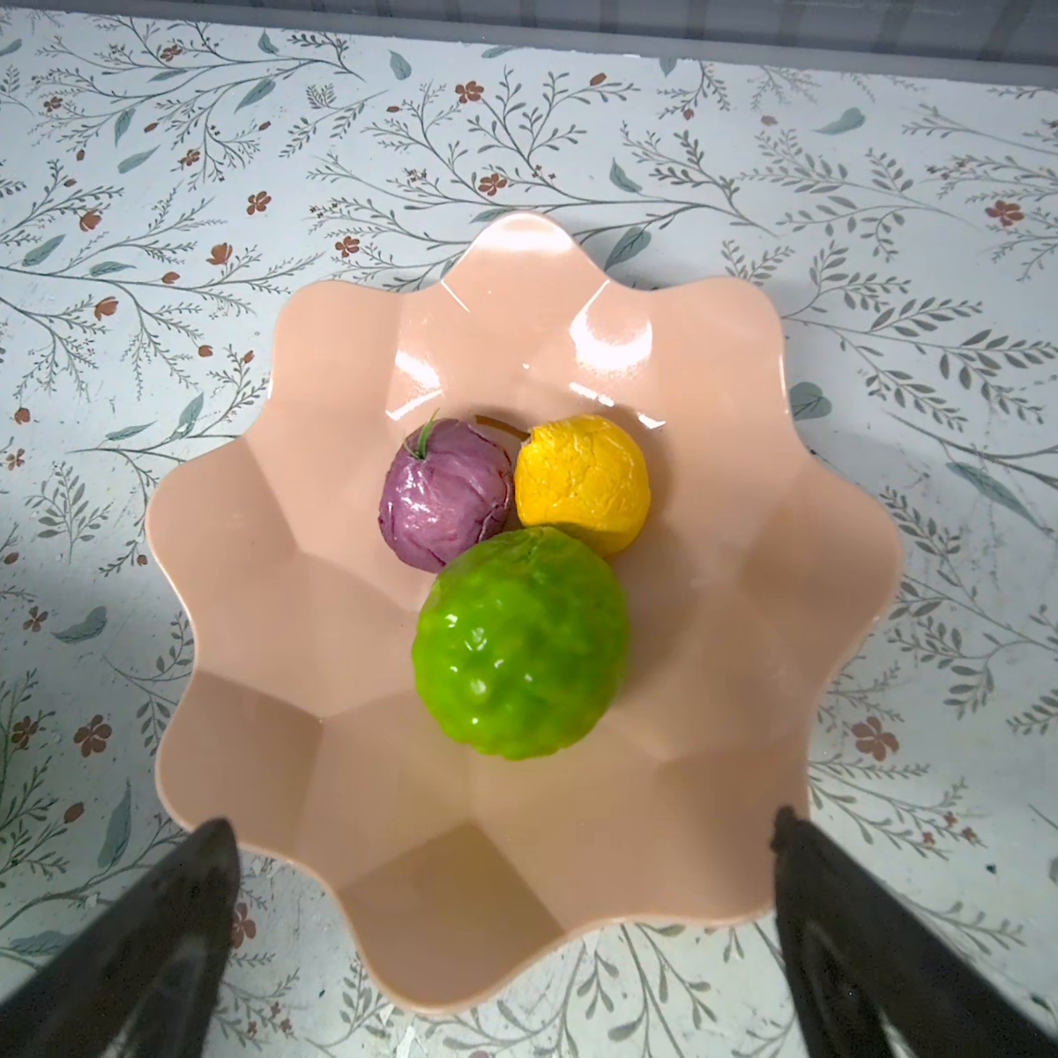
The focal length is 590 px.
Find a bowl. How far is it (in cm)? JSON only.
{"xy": [263, 551], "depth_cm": 24.2}
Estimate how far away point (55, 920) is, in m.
0.242
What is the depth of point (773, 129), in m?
0.325
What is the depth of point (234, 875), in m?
0.094
